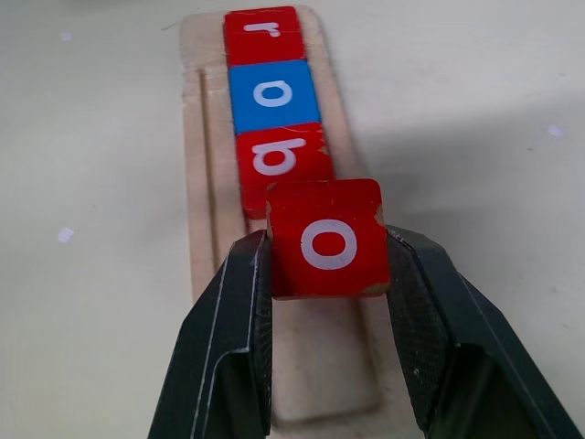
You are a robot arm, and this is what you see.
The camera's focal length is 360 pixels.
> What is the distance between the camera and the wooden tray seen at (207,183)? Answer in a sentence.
Measured from the camera, the wooden tray seen at (207,183) is 5in away.
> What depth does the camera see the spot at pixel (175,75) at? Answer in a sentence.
From where the picture was taken, the spot at pixel (175,75) is about 6in away.
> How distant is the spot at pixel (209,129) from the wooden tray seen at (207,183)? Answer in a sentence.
As the crow flies, the wooden tray seen at (207,183) to the spot at pixel (209,129) is 1in.
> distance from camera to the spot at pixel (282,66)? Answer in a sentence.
The spot at pixel (282,66) lies at roughly 6in from the camera.
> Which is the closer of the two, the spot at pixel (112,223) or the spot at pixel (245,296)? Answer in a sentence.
In the comparison between the spot at pixel (112,223) and the spot at pixel (245,296), the closer to the camera is the spot at pixel (245,296).
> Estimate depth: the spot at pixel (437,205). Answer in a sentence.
Relative to the camera, the spot at pixel (437,205) sits at a depth of 5in.
